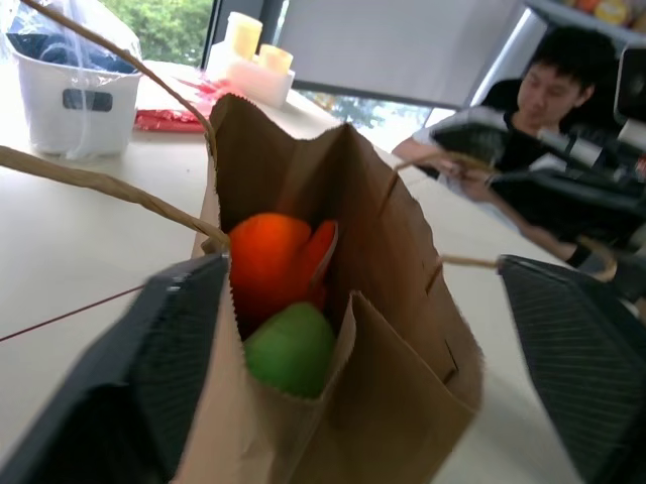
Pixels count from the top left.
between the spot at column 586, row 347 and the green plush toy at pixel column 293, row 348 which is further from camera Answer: green plush toy at pixel column 293, row 348
